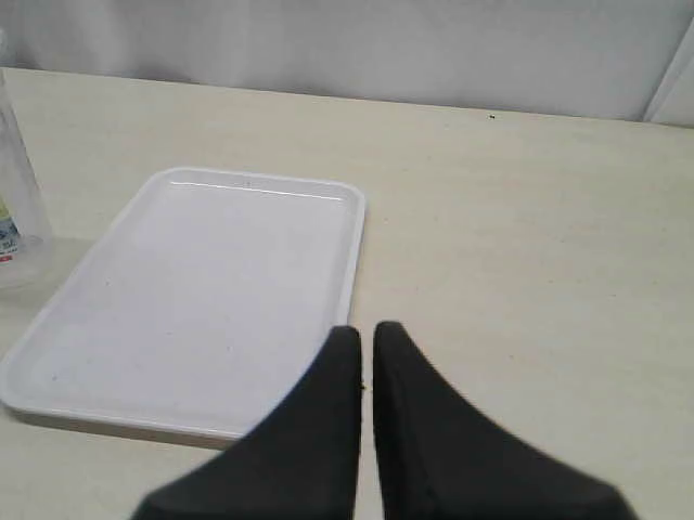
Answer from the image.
Query: Is point (629, 171) out past 1200 millimetres from the camera?
Result: nope
Query: What's the distance to the flat white plastic tray @ (207, 294) from the camera position? Roughly is fine. Answer "can't see it" if you can't see it.
Result: 399 millimetres
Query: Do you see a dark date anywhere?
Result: nope
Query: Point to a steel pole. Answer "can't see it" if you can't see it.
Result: can't see it
